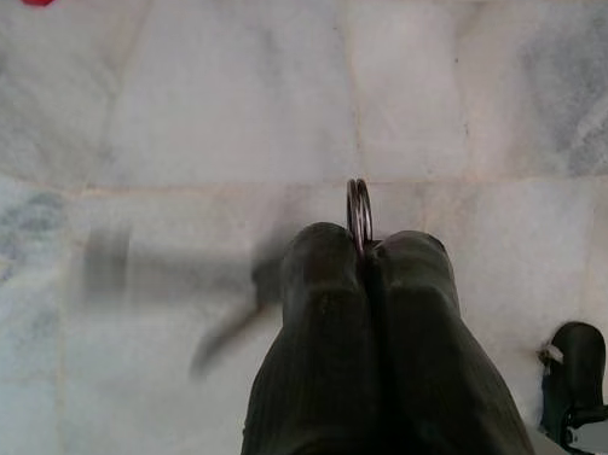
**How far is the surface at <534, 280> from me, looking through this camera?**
Roughly 622 millimetres

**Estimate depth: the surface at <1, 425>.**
Roughly 644 millimetres

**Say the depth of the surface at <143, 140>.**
Roughly 667 millimetres

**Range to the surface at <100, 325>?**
Roughly 647 millimetres

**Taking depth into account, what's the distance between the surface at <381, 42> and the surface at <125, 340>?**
Roughly 520 millimetres

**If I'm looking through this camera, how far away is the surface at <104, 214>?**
Roughly 661 millimetres

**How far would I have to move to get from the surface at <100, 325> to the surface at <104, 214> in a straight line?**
Roughly 146 millimetres

